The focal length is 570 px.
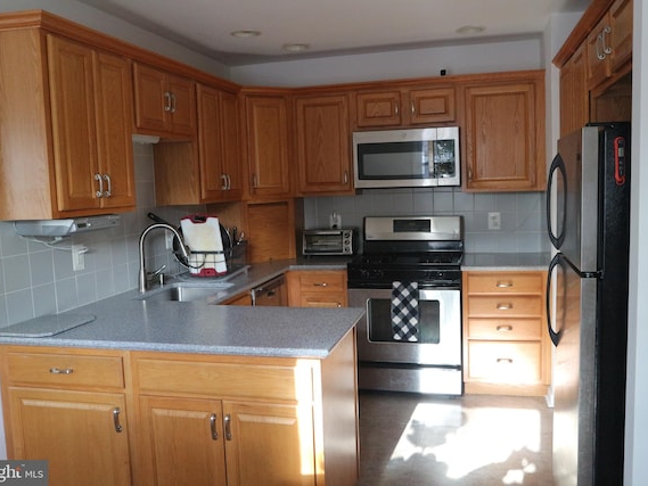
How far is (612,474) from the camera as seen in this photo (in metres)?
2.06

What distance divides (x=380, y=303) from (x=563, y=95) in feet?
5.65

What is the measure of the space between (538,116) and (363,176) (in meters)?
1.24

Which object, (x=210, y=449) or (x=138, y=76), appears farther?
(x=138, y=76)

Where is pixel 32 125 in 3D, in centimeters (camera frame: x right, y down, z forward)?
(-116, -47, 230)

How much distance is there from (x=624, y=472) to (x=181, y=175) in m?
2.69

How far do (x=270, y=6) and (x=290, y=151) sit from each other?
133 cm

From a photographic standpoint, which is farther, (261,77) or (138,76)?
(261,77)

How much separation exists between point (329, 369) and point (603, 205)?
111cm

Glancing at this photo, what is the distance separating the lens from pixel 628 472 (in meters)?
1.86

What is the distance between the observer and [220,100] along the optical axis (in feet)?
12.3

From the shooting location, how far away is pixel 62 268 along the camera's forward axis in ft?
9.00

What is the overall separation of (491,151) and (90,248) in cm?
262

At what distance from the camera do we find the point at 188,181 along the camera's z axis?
345 cm

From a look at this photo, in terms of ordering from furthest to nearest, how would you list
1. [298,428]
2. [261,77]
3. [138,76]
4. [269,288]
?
1. [261,77]
2. [269,288]
3. [138,76]
4. [298,428]

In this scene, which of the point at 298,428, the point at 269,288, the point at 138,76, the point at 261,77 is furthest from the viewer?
the point at 261,77

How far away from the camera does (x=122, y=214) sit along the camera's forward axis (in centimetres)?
321

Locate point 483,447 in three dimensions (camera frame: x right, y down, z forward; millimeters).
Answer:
(857, 1102, 3074)

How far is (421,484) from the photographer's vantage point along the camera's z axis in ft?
9.00

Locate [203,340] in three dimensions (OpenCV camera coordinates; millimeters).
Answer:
(-445, 361, 2125)

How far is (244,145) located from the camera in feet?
13.4

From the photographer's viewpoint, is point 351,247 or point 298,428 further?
point 351,247

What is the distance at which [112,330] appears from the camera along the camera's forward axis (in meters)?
2.34
